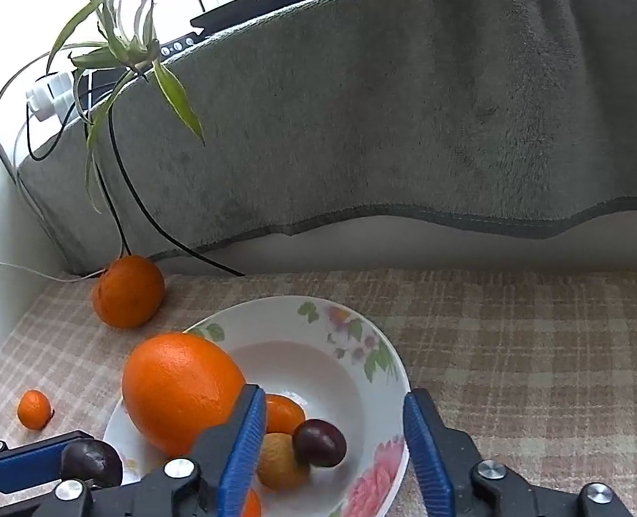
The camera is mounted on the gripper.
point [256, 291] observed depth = 0.31 m.
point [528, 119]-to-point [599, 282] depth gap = 0.04 m.
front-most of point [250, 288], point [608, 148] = Point [608, 148].
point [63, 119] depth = 0.35 m.
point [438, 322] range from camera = 0.22 m.
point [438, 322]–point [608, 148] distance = 0.15 m.
